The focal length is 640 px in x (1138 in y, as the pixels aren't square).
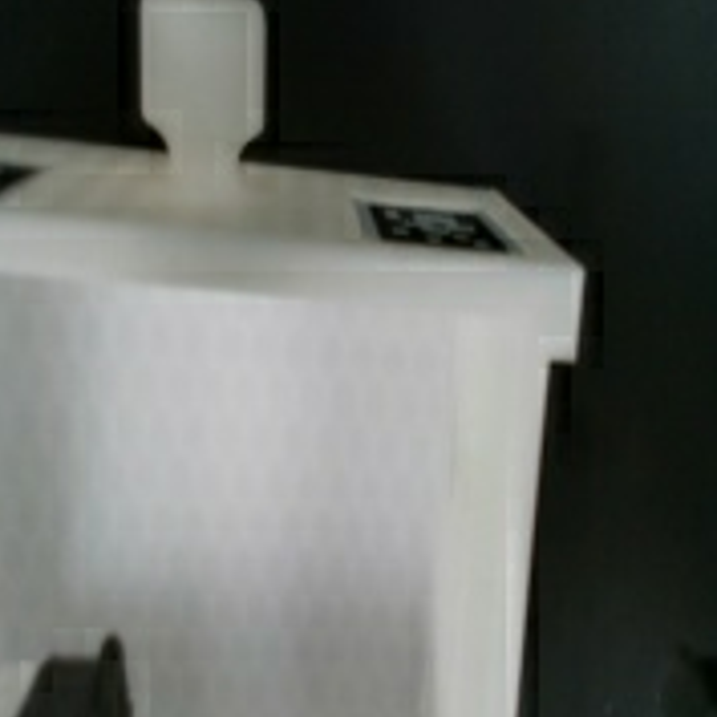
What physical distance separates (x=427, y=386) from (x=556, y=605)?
46 millimetres

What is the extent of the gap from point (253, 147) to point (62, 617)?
7.7 cm

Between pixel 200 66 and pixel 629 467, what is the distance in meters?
0.11

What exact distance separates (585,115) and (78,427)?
11.8cm

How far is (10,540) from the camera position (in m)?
0.14

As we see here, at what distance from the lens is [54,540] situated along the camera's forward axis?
14.6 cm

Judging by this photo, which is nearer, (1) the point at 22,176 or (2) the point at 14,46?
(1) the point at 22,176

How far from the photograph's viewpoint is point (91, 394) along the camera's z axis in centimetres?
14.1

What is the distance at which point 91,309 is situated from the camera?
0.14 metres

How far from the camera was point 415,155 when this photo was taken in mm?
139

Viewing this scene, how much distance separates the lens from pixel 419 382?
0.15 metres

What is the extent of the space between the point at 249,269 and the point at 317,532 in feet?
0.21

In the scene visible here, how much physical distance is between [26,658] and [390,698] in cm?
8.7

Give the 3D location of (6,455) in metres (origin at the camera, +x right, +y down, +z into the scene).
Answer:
(-0.078, 0.012, 0.142)

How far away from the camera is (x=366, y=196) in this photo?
12.4 cm

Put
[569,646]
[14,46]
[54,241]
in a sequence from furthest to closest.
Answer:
[569,646]
[14,46]
[54,241]

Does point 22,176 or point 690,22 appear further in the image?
point 690,22

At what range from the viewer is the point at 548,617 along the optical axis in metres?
0.16

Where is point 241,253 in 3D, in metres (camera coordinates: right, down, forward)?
(-0.018, -0.009, 0.095)

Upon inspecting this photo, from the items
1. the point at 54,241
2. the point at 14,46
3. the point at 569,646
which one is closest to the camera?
the point at 54,241

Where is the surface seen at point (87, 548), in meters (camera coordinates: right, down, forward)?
(-0.062, 0.025, 0.147)

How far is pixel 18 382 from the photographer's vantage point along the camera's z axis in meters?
0.14
